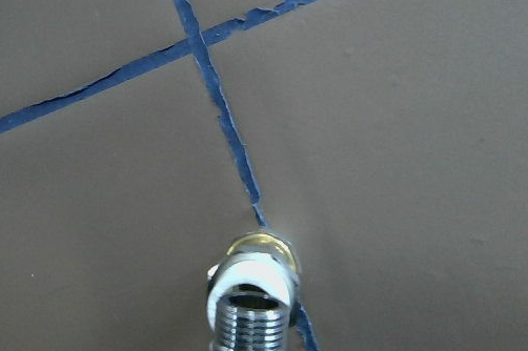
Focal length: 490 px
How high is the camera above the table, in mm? 295 mm
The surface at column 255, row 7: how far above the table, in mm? 0 mm
